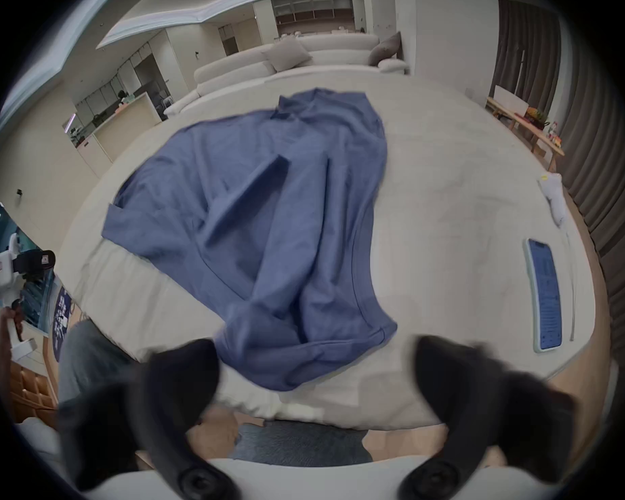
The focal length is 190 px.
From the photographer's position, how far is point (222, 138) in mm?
339

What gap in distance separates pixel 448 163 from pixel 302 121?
10.62 inches

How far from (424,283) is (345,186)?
0.139 meters

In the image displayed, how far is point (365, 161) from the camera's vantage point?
24.3cm

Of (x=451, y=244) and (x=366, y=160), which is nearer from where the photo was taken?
(x=451, y=244)

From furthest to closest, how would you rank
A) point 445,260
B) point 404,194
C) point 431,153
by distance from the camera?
point 431,153 > point 404,194 > point 445,260

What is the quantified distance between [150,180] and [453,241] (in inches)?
22.59

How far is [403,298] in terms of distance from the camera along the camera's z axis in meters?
0.157

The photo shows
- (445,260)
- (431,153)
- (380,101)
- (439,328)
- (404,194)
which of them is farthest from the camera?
(380,101)

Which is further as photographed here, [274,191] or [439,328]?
[274,191]

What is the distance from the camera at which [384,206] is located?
0.663ft

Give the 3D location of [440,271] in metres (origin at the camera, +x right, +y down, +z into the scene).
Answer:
(0.125, 0.021, 0.160)

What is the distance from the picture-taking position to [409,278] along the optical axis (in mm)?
162

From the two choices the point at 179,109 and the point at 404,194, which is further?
the point at 179,109

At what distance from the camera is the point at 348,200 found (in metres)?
0.216

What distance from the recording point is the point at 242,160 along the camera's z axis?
29.0 centimetres

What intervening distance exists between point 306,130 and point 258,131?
0.097 metres

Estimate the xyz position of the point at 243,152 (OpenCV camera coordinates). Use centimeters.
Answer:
(-12.2, -17.1, 29.9)

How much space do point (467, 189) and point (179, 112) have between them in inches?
106.59

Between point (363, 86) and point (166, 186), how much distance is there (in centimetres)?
61.5

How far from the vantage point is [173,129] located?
21.33 inches

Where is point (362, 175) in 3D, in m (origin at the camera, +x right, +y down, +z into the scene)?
(0.064, -0.095, 0.229)

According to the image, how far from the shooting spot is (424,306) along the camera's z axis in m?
0.149
